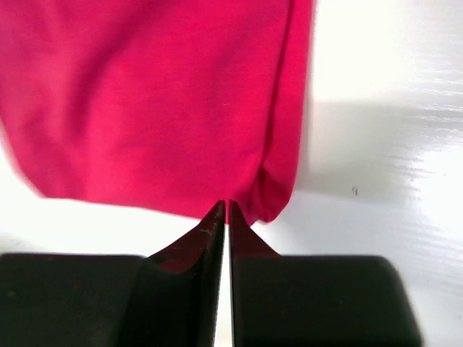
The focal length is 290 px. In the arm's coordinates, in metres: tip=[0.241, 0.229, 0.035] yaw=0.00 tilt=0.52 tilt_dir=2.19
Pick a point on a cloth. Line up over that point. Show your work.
Cloth: at (156, 105)
Spot straight below the gripper: (237, 191)
Gap right in the picture: about -0.045 m
Gap up in the picture: about 0.047 m
Picture right, in the arm's axes = (cos(yaw), sin(yaw)) = (cos(0.00), sin(0.00)) = (1.000, 0.000)
Picture up, in the arm's axes = (-sin(yaw), cos(yaw)) = (0.000, 1.000)
Move = gap right * picture right + gap up * picture up = -0.045 * (1.000, 0.000) + 0.047 * (0.000, 1.000) = (-0.045, 0.047) m
New position = tip + move = (0.241, 0.229) + (-0.045, 0.047) = (0.196, 0.276) m
Length of the move = sqrt((-0.045)^2 + 0.047^2) = 0.065 m
Already lined up (within 0.02 m)? 0.065 >= 0.02, so no
